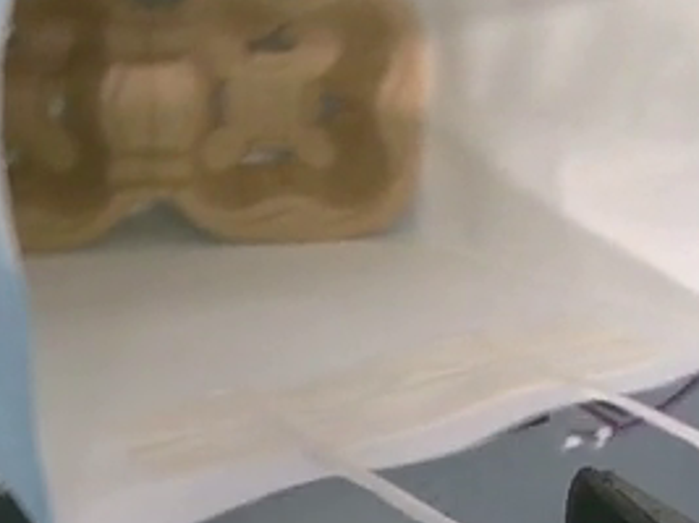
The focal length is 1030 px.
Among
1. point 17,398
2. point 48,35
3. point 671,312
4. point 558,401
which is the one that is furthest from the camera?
point 48,35

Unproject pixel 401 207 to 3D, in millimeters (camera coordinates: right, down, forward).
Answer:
(21, -21, 425)

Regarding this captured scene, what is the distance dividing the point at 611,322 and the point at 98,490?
0.583 ft

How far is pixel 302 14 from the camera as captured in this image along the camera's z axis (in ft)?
1.366

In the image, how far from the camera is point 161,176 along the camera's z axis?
1.333ft

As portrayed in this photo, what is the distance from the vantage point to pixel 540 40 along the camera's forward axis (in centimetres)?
34.9

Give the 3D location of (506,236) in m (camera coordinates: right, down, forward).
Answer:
(0.057, -0.008, 0.378)

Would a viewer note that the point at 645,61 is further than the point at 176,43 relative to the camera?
No

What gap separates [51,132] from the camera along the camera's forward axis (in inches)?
15.75

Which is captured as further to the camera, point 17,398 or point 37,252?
point 37,252

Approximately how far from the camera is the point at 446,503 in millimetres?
622

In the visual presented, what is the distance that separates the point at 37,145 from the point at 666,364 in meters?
0.251

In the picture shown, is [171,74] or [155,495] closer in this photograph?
[155,495]

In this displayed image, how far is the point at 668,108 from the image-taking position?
0.314m

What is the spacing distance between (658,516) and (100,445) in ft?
0.455

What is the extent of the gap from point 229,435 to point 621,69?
176 millimetres

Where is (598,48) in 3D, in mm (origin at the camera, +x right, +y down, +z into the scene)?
(78, -66, 332)

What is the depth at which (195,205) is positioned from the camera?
16.12 inches

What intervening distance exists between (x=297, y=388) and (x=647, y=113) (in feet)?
0.467

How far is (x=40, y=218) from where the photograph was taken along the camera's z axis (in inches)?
15.71

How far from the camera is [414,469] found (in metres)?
0.599

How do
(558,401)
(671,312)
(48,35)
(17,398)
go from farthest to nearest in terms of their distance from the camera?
(48,35) → (671,312) → (558,401) → (17,398)

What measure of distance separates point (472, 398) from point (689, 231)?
9.9 cm
